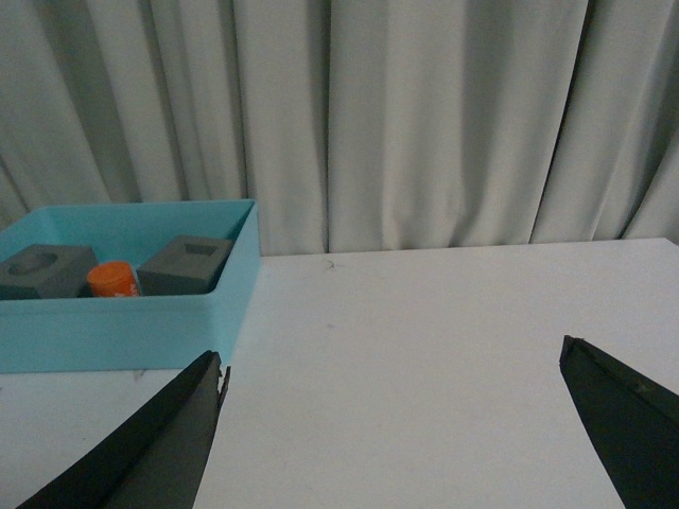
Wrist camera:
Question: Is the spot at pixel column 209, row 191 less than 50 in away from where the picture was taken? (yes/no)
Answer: yes

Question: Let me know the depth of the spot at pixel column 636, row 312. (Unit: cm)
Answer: Maybe 52.6 cm.

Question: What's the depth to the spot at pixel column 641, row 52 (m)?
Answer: 0.501 m, roughly.

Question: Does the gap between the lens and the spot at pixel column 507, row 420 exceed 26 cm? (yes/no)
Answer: yes

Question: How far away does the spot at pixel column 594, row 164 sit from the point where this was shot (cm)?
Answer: I'd estimate 59.0 cm.

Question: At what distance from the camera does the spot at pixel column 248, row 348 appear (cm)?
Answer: It's 48.7 cm away.

